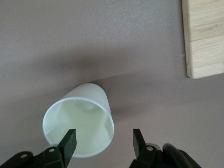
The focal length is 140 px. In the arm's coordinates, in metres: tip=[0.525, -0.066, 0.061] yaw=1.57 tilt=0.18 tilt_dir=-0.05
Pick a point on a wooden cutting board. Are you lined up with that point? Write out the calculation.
Wooden cutting board: at (204, 34)
Going straight down, the gripper lands at: (103, 132)
Offset right in the picture ≈ 0.135 m
Offset up in the picture ≈ 0.115 m
Picture right, in the arm's axes = (cos(yaw), sin(yaw)) = (cos(1.57), sin(1.57)) = (0.001, 1.000)
Picture up, in the arm's axes = (-sin(yaw), cos(yaw)) = (-1.000, 0.001)
Move = offset right · picture right + offset up · picture up = 0.135 · (0.001, 1.000) + 0.115 · (-1.000, 0.001) = (-0.115, 0.135) m
New position = tip + move = (0.525, -0.066) + (-0.115, 0.135) = (0.410, 0.069) m
Distance to move = √((-0.115)² + 0.135²) = 0.177 m
Lined up (within 0.02 m)? 0.177 ≥ 0.02, so no
